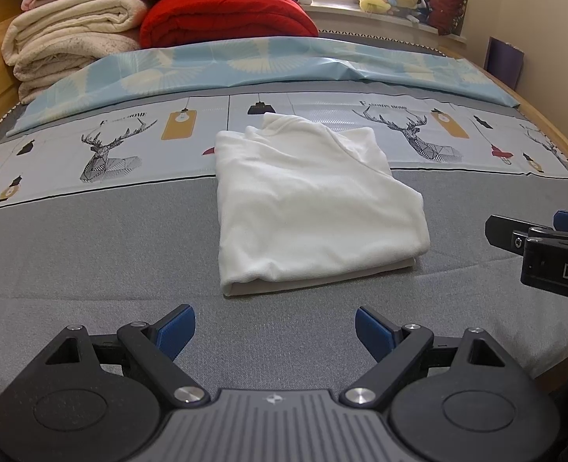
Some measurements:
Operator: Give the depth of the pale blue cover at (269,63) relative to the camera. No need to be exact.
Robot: The camera is 72 centimeters from the pale blue cover at (269,63).
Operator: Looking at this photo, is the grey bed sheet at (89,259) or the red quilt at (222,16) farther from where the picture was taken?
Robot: The red quilt is the more distant one.
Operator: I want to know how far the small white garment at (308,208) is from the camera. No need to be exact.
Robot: 33 centimeters from the camera.
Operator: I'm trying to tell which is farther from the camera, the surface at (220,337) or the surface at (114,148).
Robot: The surface at (114,148).
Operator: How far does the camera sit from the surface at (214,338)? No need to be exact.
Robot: Roughly 26 centimeters.
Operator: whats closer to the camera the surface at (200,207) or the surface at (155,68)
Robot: The surface at (200,207) is closer.
